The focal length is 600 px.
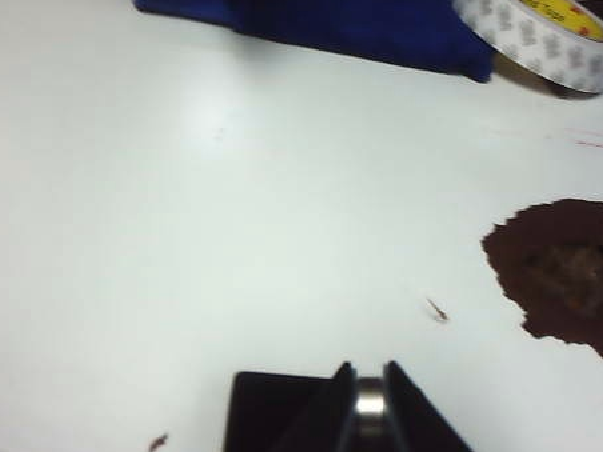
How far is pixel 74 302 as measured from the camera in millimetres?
201

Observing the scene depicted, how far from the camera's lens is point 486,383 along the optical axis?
0.199 m

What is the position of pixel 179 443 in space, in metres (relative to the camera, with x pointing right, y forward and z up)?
(-0.033, 0.170, -0.059)

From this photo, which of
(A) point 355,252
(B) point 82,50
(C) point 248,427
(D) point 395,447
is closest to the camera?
(D) point 395,447

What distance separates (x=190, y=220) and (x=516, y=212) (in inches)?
5.78

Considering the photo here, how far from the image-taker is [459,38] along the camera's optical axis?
364 mm

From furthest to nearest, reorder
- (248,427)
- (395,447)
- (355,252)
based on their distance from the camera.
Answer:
(355,252), (248,427), (395,447)

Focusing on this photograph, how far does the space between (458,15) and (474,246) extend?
0.650ft

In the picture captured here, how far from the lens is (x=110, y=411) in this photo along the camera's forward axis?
174 millimetres

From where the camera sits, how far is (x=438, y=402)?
0.191m

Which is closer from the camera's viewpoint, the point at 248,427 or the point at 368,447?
the point at 368,447

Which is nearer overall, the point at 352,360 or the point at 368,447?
the point at 368,447

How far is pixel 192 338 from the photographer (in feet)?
0.644

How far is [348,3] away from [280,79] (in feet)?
0.288

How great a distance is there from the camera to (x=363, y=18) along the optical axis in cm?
36.5

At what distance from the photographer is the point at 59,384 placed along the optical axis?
0.583 feet

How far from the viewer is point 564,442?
7.42 inches

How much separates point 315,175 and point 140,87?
9.8 centimetres

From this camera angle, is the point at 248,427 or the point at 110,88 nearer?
the point at 248,427

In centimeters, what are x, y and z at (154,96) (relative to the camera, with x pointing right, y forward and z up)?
(-6.9, 29.5, 6.1)

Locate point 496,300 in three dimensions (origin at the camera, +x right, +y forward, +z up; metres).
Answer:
(0.076, 0.230, -0.029)
